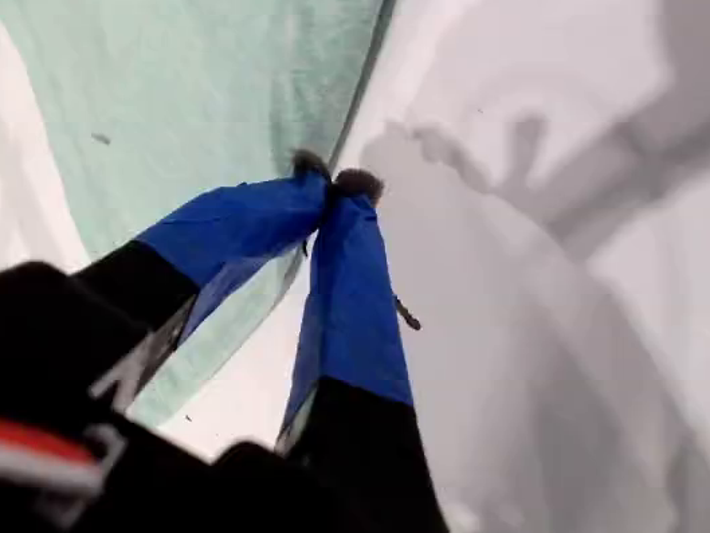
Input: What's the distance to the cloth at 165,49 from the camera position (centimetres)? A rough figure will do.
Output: approximately 25 centimeters
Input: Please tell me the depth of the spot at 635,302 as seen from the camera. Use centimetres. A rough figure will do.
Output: approximately 15 centimeters
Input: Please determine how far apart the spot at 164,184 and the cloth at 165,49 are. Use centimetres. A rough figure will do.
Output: approximately 5 centimeters
